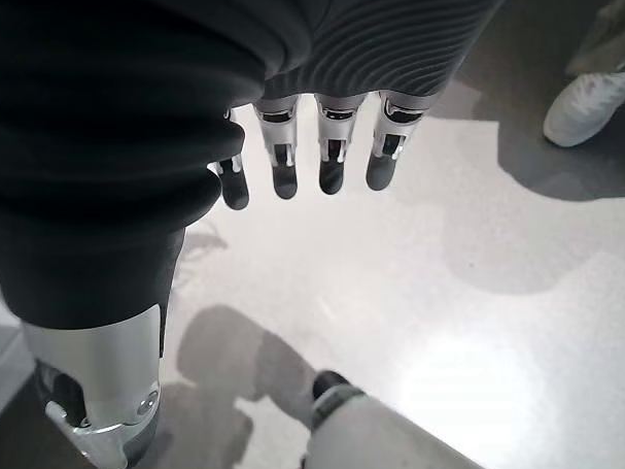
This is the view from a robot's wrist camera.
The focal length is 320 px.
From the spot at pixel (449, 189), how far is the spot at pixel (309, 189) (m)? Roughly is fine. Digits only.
0.26
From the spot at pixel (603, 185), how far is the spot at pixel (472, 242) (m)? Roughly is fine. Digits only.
0.25
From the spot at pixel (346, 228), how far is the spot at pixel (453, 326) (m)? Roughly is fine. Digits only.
0.24
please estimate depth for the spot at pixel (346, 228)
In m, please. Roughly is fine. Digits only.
0.58
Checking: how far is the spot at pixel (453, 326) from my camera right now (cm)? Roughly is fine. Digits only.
52
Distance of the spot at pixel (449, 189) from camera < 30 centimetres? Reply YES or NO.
NO
